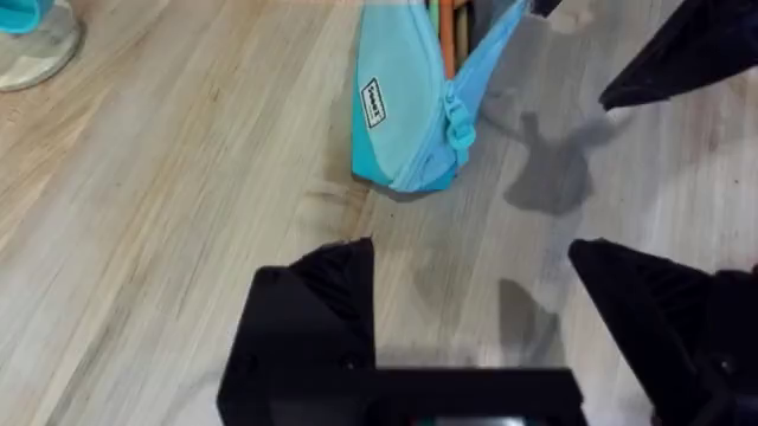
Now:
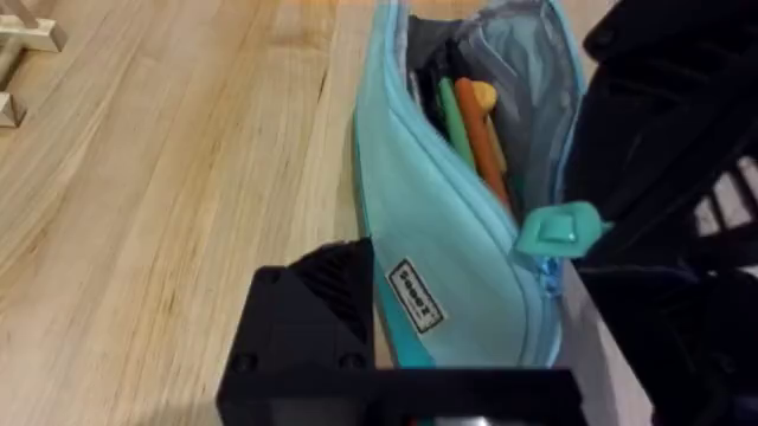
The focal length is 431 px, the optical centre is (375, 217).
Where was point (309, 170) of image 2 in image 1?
[326, 30]
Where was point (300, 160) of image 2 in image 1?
[321, 21]
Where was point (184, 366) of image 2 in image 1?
[217, 132]
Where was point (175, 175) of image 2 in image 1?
[233, 17]
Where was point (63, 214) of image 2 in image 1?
[157, 28]
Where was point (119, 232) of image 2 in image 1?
[190, 46]
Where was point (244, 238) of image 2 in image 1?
[270, 65]
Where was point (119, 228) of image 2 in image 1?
[191, 44]
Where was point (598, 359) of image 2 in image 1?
[492, 189]
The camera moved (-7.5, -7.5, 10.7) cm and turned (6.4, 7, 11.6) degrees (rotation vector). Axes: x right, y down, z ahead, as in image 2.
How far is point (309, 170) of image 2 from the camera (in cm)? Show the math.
Same point in image 1: (326, 30)
Lens distortion: small
Without the rotation = (326, 30) rotated by (-6.4, -7, -11.6) degrees = (243, 99)
Disparity in y = 99 - 170 = -71 px
Pixels from centre = 99 - 217 = -118 px
Depth = (focal length · move down - pixels from centre · move ahead) / disparity = (431 · (-7.5) - (-118) · 10.7) / (-71) = (-3232.5 - (-1262.6)) / (-71) = -1969.9 / (-71) = 27.7 cm
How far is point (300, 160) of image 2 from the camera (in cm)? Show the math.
Same point in image 1: (321, 21)
Lens distortion: small
Without the rotation = (321, 21) rotated by (-6.4, -7, -11.6) degrees = (237, 91)
Disparity in y = 91 - 160 = -69 px
Pixels from centre = 91 - 217 = -126 px
Depth = (focal length · move down - pixels from centre · move ahead) / disparity = (431 · (-7.5) - (-126) · 10.7) / (-69) = (-3232.5 - (-1348.2)) / (-69) = -1884.3 / (-69) = 27.3 cm
